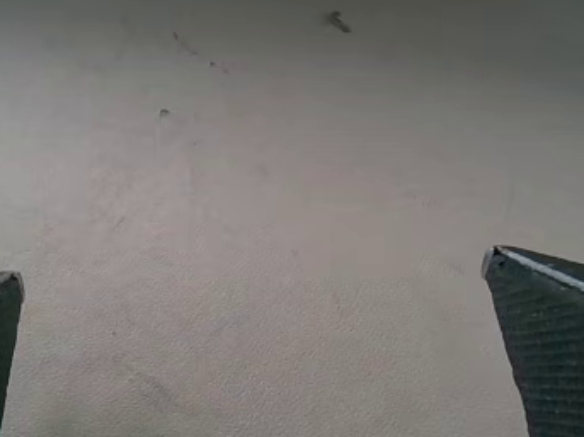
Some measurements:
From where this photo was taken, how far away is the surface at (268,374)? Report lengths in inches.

Approximately 4.7 inches

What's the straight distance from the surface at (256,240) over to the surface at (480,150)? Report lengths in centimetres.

Approximately 5.9 centimetres

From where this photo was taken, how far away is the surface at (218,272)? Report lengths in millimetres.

Approximately 131 millimetres

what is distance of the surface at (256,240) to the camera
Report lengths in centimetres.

Approximately 13.7 centimetres

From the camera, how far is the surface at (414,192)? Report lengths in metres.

Approximately 0.151 metres

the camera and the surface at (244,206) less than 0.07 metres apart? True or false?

False

